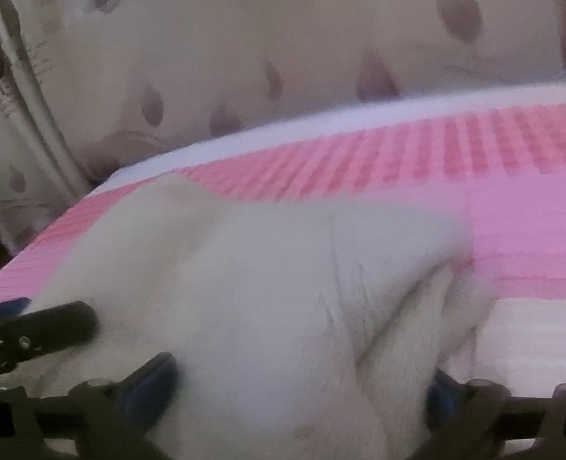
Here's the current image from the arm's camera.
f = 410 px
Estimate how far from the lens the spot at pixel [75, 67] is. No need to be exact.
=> Roughly 24 inches from the viewpoint.
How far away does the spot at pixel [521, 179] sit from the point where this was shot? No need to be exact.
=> About 10 inches.
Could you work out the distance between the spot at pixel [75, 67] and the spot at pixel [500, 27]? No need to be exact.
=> It's about 26 inches.
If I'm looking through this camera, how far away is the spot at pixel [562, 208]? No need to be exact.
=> Maybe 8 inches.
